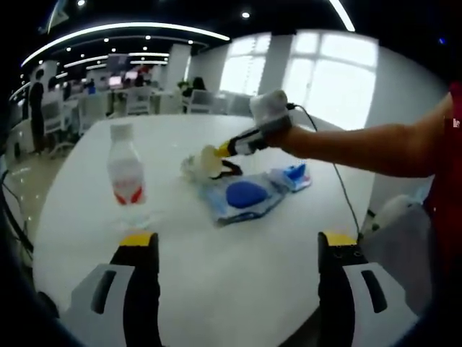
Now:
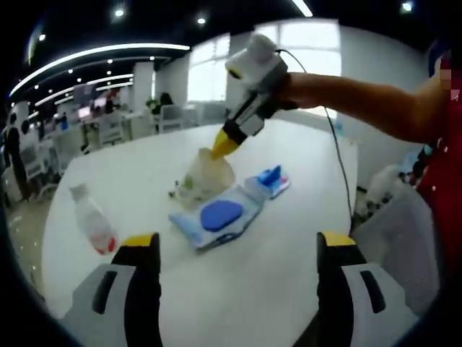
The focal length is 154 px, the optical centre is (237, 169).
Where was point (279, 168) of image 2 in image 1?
[303, 166]
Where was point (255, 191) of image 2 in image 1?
[280, 181]
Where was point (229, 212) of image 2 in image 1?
[254, 194]
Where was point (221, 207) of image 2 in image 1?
[247, 187]
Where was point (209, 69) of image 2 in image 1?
[246, 64]
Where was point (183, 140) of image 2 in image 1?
[213, 124]
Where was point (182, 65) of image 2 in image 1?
[219, 54]
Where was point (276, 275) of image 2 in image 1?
[290, 260]
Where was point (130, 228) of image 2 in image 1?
[151, 189]
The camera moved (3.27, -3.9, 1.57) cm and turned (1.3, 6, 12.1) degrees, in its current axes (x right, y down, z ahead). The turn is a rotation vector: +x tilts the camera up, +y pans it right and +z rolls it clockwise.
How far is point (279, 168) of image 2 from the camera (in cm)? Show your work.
In image 1: (303, 166)
Lens distortion: too large to triangulate
Estimated depth ≈ 50.4 cm
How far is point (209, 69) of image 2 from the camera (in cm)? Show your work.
In image 1: (246, 64)
Lens distortion: too large to triangulate
Estimated depth ≈ 328.5 cm
